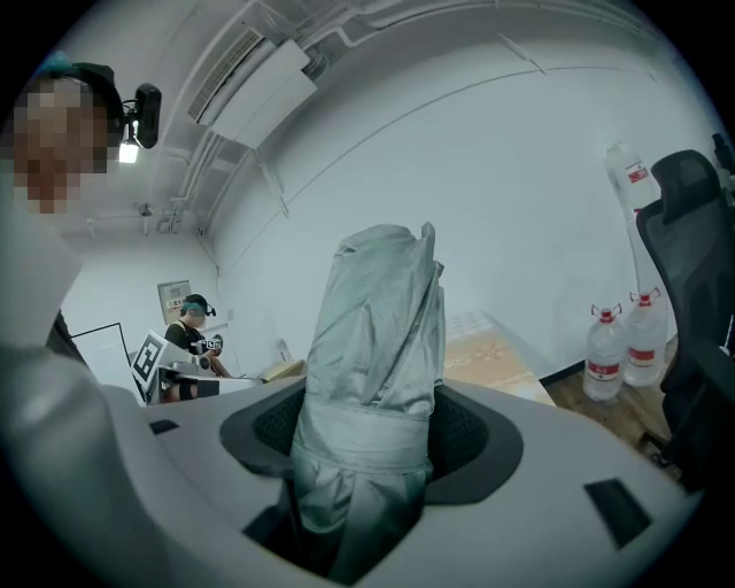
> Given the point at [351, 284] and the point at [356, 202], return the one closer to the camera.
The point at [351, 284]
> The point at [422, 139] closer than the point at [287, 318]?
Yes
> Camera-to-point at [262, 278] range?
~67.2 inches
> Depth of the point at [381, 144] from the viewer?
~39.4 inches
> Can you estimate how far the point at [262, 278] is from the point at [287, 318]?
~20.9 inches
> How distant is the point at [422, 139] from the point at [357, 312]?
~52.8 inches
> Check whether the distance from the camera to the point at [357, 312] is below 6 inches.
Yes
